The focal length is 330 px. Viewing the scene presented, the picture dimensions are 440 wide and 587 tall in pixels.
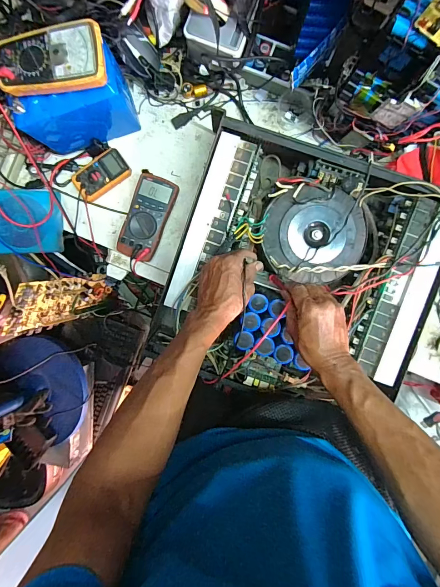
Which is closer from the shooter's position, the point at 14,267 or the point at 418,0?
the point at 418,0

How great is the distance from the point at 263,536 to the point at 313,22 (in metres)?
0.675

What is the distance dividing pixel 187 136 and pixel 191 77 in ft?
0.371

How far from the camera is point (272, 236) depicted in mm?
570

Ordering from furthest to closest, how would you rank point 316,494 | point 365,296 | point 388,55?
1. point 365,296
2. point 388,55
3. point 316,494

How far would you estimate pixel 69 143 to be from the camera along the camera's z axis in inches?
25.80

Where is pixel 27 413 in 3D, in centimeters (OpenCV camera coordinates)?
(-53.5, 32.4, 94.6)

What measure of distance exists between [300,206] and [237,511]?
426 mm

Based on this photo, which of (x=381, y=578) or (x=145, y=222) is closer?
(x=381, y=578)

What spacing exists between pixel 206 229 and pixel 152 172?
21.7 cm

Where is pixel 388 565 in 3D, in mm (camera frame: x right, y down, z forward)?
(140, 225, 318)

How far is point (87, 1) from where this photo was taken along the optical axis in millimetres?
540

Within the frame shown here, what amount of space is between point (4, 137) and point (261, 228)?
1.757 ft

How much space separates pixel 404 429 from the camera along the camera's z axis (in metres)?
0.417

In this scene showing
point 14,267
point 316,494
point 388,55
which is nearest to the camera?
point 316,494

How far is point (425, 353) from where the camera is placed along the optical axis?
2.360 ft

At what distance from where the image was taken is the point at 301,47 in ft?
1.754

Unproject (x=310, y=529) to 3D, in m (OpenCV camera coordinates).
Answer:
(0.072, 0.186, 0.297)

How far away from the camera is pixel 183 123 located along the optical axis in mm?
657

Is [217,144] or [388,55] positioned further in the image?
[217,144]

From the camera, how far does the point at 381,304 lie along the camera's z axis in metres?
0.590

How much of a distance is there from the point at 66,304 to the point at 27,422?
0.345 metres

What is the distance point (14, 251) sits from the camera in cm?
67.7
